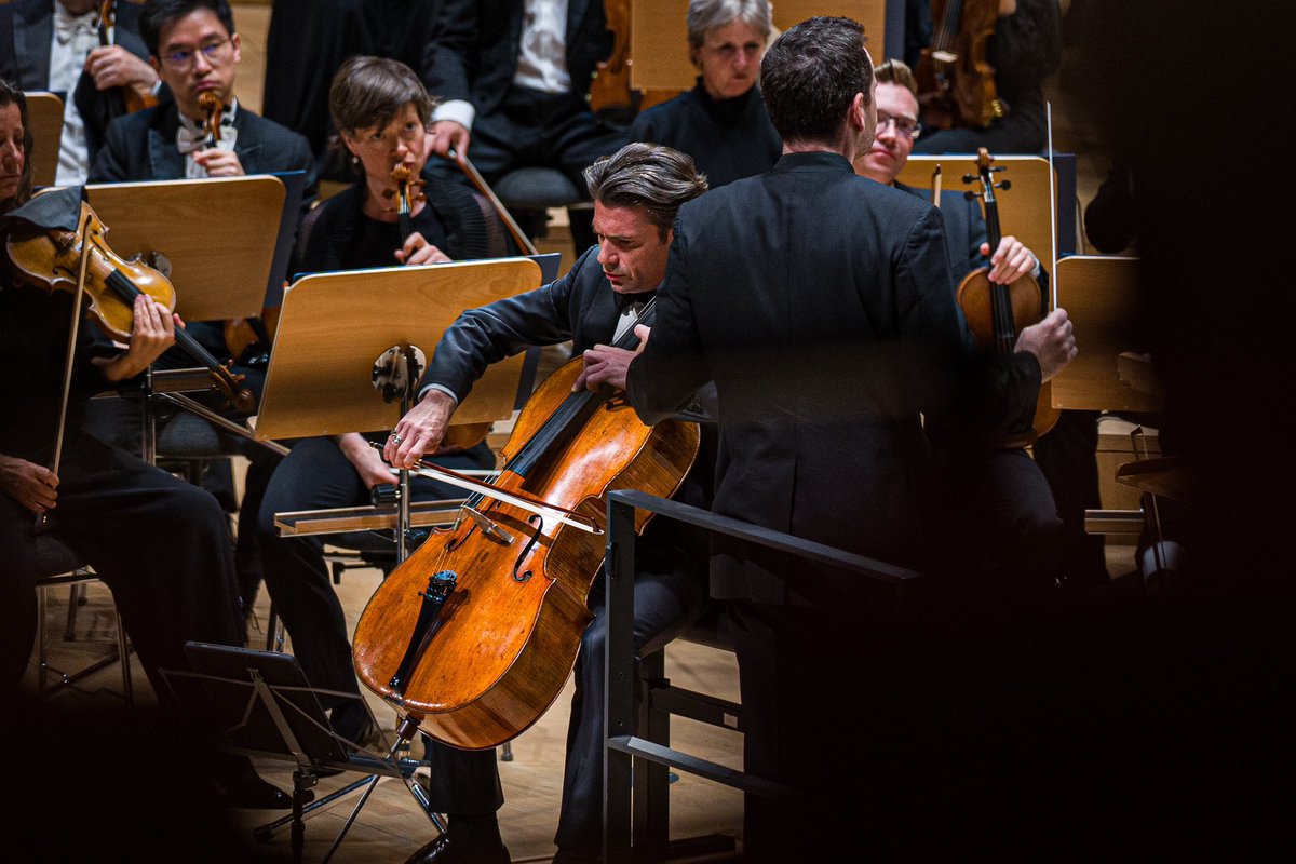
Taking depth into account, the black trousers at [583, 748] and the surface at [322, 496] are 3.1 feet apart.
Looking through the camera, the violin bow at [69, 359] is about 13.6 feet away.
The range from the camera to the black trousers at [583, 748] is 12.9 feet.
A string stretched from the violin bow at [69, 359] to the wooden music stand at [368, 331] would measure 1.8 feet.
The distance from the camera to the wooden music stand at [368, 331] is 13.7 feet.
